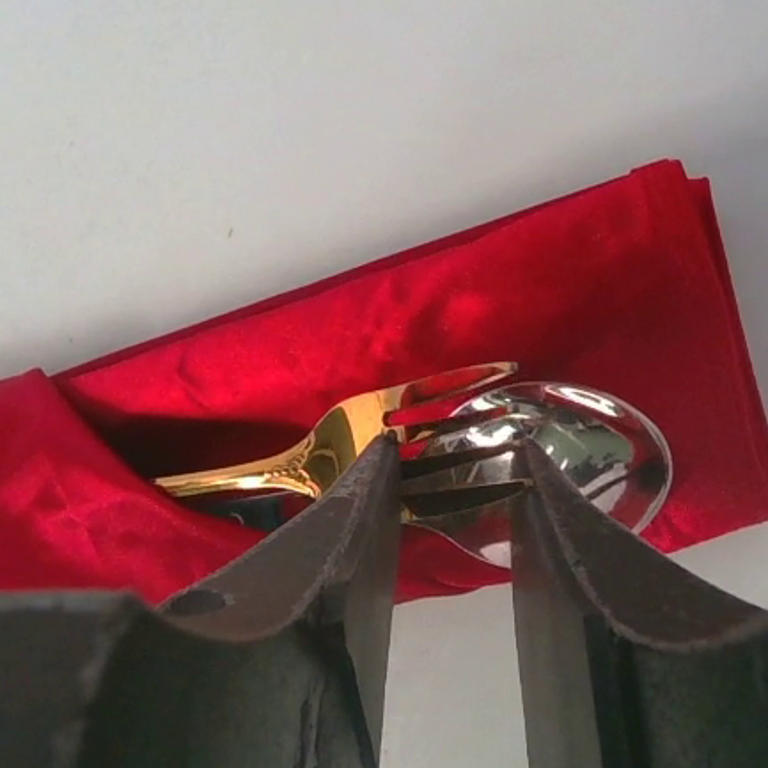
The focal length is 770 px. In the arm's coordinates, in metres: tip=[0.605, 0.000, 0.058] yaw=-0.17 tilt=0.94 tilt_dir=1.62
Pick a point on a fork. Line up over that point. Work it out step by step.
Fork: pixel (302, 469)
Going straight down, the gripper lands at: (462, 446)
Gap right in the image ≈ -0.038 m
Gap up in the image ≈ -0.007 m
Image right, in the arm's axes = (cos(yaw), sin(yaw)) = (cos(-0.17), sin(-0.17)) = (0.986, -0.169)
Image up, in the arm's axes = (-sin(yaw), cos(yaw)) = (0.169, 0.986)
Move = gap right * image right + gap up * image up = -0.038 * (0.986, -0.169) + (-0.007) * (0.169, 0.986) = (-0.039, 0.000) m
Goal = tip + move = (0.605, 0.000) + (-0.039, 0.000) = (0.566, 0.000) m
Distance to move = sqrt((-0.039)^2 + 0.000^2) = 0.039 m
Already lined up (within 0.02 m)? 0.039 >= 0.02, so no
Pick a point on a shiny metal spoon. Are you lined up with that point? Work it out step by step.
Shiny metal spoon: pixel (595, 433)
Going straight down, the gripper lands at: (462, 446)
Gap right in the image ≈ 0.026 m
Gap up in the image ≈ 0.002 m
Image right, in the arm's axes = (cos(yaw), sin(yaw)) = (cos(-0.17), sin(-0.17)) = (0.986, -0.169)
Image up, in the arm's axes = (-sin(yaw), cos(yaw)) = (0.169, 0.986)
Move = gap right * image right + gap up * image up = 0.026 * (0.986, -0.169) + 0.002 * (0.169, 0.986) = (0.026, -0.002) m
Goal = tip + move = (0.605, 0.000) + (0.026, -0.002) = (0.631, -0.002) m
Distance to move = sqrt(0.026^2 + (-0.002)^2) = 0.026 m
Lined up (within 0.02 m)? 0.026 >= 0.02, so no
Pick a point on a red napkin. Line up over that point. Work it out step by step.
Red napkin: pixel (579, 289)
Going straight down, the gripper lands at: (462, 446)
Gap right in the image ≈ 0.023 m
Gap up in the image ≈ 0.031 m
Image right, in the arm's axes = (cos(yaw), sin(yaw)) = (cos(-0.17), sin(-0.17)) = (0.986, -0.169)
Image up, in the arm's axes = (-sin(yaw), cos(yaw)) = (0.169, 0.986)
Move = gap right * image right + gap up * image up = 0.023 * (0.986, -0.169) + 0.031 * (0.169, 0.986) = (0.028, 0.027) m
Goal = tip + move = (0.605, 0.000) + (0.028, 0.027) = (0.633, 0.027) m
Distance to move = sqrt(0.028^2 + 0.027^2) = 0.039 m
Already lined up (within 0.02 m)? 0.039 >= 0.02, so no
